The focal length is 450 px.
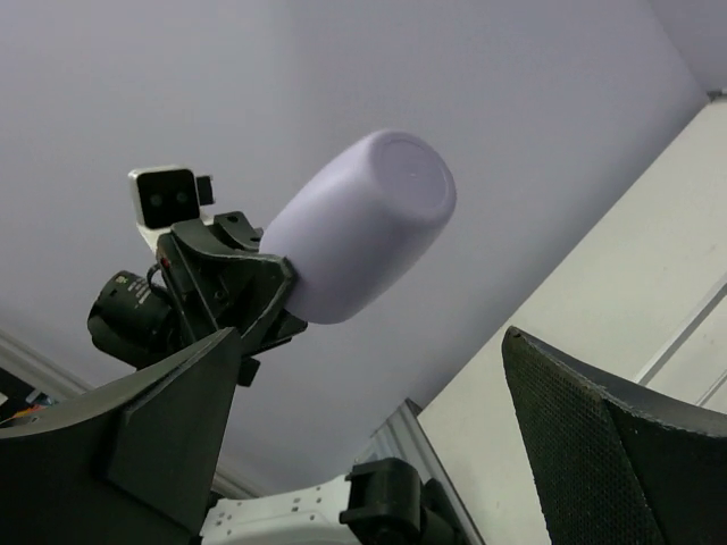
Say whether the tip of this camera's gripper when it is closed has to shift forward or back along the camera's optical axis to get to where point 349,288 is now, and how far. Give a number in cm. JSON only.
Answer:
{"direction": "forward", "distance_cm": 7.5}

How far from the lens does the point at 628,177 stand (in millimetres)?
766

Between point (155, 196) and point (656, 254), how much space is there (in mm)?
593

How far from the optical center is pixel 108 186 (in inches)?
24.28

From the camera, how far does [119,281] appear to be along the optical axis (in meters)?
0.344

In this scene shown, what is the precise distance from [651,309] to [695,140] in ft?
1.083

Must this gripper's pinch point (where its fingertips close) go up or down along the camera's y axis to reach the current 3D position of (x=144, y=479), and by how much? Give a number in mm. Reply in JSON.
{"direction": "down", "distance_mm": 22}

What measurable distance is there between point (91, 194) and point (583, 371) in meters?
0.689

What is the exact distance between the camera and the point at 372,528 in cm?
44.2

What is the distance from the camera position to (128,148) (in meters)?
0.611

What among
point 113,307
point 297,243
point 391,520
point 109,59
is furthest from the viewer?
point 109,59

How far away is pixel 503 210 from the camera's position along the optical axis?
73.6cm

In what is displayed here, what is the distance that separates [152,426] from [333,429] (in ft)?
2.343

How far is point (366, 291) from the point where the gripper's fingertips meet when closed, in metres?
0.079

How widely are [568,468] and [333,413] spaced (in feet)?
2.285

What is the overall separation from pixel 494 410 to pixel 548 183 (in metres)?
0.383

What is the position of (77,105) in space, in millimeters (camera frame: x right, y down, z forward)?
(-393, -233, 588)

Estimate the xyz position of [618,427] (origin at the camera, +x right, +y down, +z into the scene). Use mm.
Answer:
(43, 26, 78)

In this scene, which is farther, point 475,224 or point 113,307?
point 475,224

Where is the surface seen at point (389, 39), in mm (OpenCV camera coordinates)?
(24, -348, 642)

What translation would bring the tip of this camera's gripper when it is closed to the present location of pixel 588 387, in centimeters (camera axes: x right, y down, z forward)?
(4.7, 0.5, -5.6)

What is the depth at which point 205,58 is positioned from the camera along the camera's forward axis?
0.604 m

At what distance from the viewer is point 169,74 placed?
600 millimetres

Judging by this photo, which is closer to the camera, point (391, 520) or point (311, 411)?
point (391, 520)

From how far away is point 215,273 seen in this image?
27.5 centimetres

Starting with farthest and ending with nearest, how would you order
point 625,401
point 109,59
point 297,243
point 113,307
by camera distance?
point 109,59, point 113,307, point 297,243, point 625,401

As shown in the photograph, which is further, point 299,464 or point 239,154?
point 299,464
